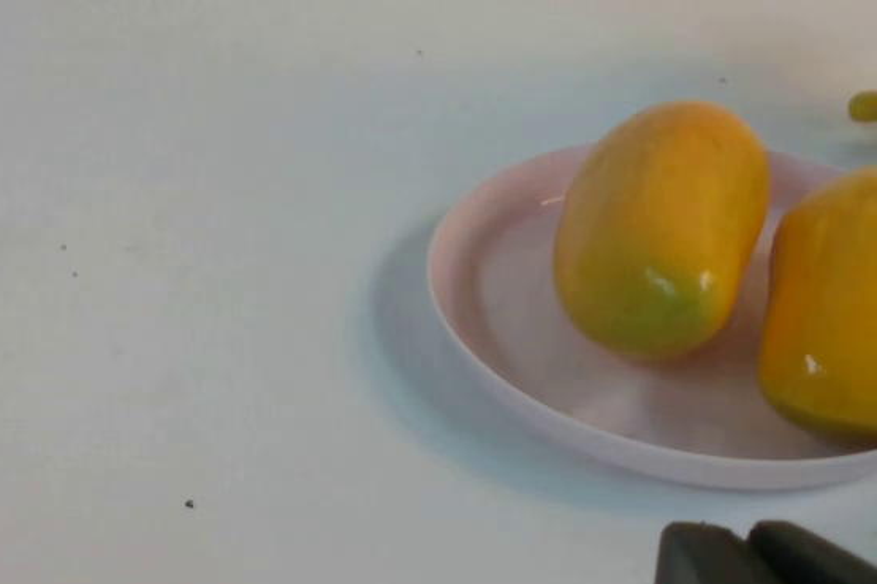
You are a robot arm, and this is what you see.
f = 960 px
Operator: Suppose the image is mirrored so that its left and right trade places. Is the mango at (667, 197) then on the left or right side?
A: right
B: left
Robot: B
Operator: Which half of the photo would you search to find the part of the pink plate at (692, 420), right or left?
A: left
B: right
Robot: B
